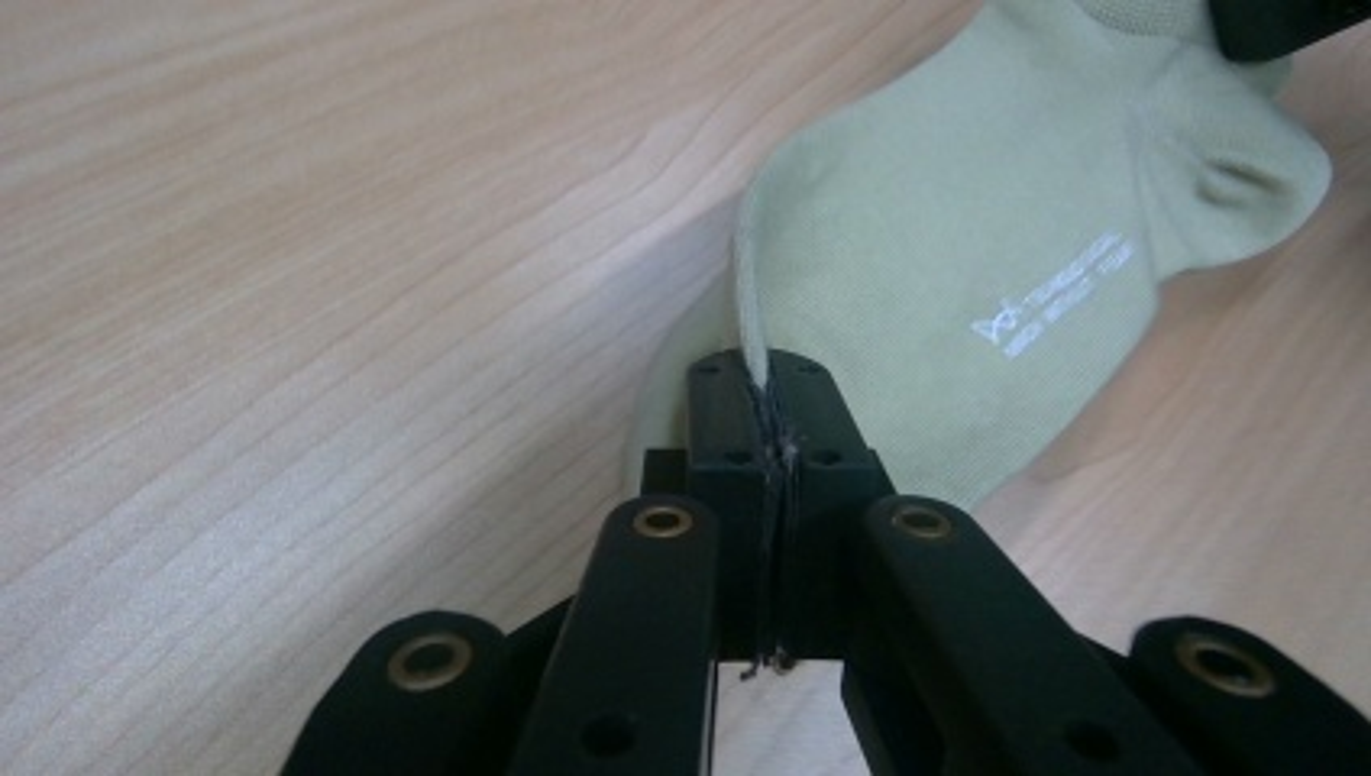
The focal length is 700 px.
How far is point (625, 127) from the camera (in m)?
0.19
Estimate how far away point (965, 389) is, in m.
0.12
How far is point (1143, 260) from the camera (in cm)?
14.7
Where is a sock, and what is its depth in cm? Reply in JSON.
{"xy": [1078, 163], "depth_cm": 15.6}
